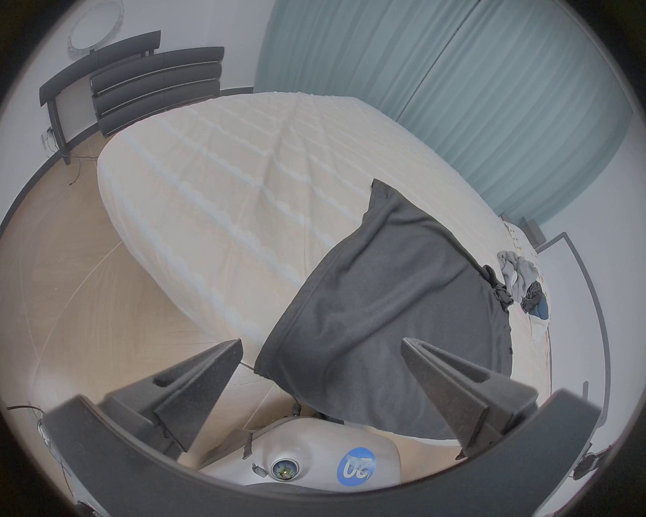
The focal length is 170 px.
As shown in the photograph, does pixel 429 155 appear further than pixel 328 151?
Yes

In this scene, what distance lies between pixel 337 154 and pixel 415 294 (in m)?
0.335

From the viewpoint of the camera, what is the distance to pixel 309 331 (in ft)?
0.565

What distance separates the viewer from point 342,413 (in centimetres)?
15.7

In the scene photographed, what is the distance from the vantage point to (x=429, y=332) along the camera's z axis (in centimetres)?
22.4

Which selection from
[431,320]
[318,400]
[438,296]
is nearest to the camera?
[318,400]

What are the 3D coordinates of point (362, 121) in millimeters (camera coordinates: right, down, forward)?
(177, -587, 622)

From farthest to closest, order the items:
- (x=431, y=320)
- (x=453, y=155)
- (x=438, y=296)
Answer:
(x=453, y=155)
(x=438, y=296)
(x=431, y=320)

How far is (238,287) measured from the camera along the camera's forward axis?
17.1cm

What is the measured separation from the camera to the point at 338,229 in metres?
0.254

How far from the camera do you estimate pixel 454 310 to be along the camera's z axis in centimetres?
26.6

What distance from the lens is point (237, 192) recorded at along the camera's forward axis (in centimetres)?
22.0

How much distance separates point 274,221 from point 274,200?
0.038m

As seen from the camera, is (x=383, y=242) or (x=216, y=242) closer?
(x=216, y=242)

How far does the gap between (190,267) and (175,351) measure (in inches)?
18.80

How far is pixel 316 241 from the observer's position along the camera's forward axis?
9.03 inches

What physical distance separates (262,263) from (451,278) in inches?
13.62

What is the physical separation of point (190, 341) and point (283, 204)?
0.522 metres

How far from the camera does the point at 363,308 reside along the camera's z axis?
204 mm

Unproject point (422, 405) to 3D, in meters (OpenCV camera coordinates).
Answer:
(0.136, 0.199, 0.171)

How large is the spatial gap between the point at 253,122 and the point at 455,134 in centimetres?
153.9

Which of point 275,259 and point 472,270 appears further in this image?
point 472,270

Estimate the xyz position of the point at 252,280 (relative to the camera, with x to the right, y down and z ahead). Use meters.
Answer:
(-0.074, 0.024, 0.179)
